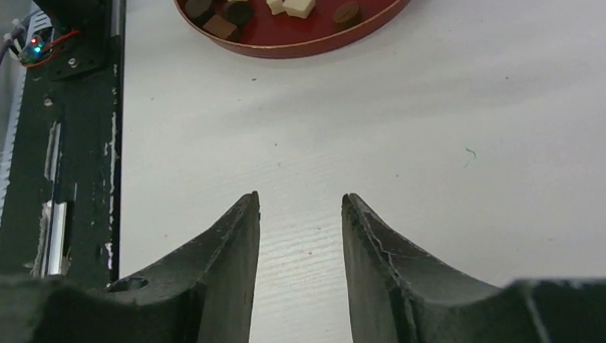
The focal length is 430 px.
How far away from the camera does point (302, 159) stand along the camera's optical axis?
0.378 meters

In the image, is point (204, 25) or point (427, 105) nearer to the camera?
point (427, 105)

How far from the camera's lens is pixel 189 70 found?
0.455 m

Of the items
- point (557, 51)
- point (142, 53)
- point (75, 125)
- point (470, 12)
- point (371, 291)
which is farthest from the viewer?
point (142, 53)

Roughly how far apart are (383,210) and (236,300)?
25.7cm

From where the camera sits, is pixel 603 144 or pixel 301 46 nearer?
pixel 603 144

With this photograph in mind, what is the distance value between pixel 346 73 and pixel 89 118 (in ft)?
0.887

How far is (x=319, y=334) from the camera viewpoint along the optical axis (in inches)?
12.23

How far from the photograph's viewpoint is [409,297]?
0.205ft

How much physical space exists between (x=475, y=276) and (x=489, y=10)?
0.844 ft

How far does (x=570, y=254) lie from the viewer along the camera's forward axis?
0.300m

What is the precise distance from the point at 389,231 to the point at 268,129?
30.2 cm

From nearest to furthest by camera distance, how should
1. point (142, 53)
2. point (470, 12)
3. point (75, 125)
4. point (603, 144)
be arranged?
point (603, 144), point (470, 12), point (75, 125), point (142, 53)

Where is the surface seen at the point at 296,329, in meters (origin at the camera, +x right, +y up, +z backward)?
(-0.005, -0.113, -0.315)

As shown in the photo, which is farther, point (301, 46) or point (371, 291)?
point (301, 46)

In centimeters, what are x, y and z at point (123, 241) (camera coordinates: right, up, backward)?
(-15.5, -6.0, -37.8)

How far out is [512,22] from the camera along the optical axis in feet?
1.303

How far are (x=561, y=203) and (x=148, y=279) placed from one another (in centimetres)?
32.2

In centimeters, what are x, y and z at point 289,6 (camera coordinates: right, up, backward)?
(-1.4, 17.0, -43.8)

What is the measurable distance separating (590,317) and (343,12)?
1.398 feet

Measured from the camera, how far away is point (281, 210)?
1.181ft

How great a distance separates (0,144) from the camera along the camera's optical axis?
0.458 meters

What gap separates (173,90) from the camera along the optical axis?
0.447m
